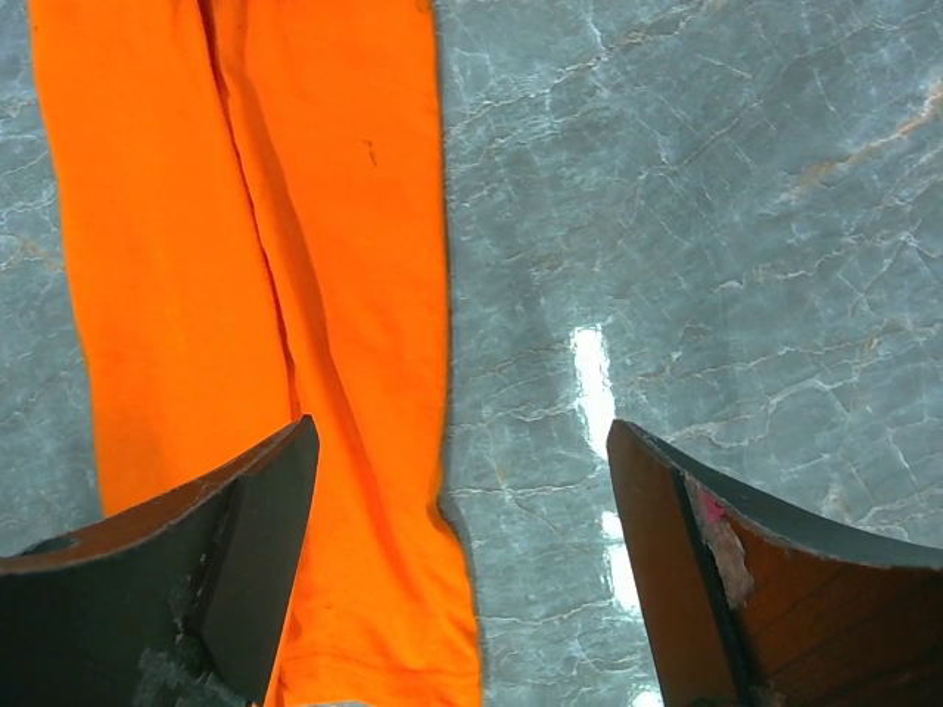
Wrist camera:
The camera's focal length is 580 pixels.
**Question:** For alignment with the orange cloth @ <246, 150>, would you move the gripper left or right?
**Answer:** I'm going with left.

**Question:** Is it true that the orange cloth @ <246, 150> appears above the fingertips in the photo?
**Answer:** Yes.

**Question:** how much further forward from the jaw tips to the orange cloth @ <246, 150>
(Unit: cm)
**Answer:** Still 17.8 cm.

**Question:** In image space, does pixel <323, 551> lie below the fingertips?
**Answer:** Yes.

